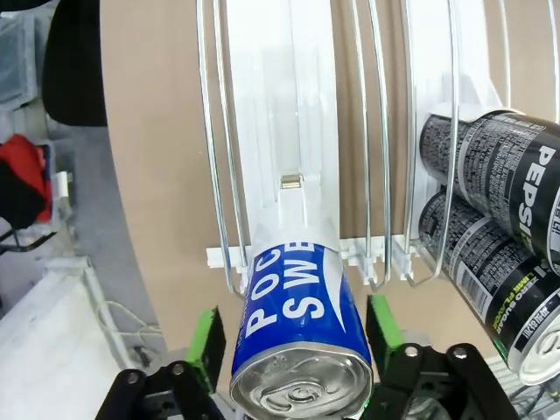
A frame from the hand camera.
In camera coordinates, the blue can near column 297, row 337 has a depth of 4 inches.
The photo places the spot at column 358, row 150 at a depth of 8 inches.
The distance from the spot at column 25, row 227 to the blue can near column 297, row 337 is 55 inches.
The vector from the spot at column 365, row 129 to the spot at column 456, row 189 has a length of 3 inches.
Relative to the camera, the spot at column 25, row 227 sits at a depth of 39 inches.
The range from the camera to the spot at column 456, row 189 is 6 inches.
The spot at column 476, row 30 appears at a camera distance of 6 inches.
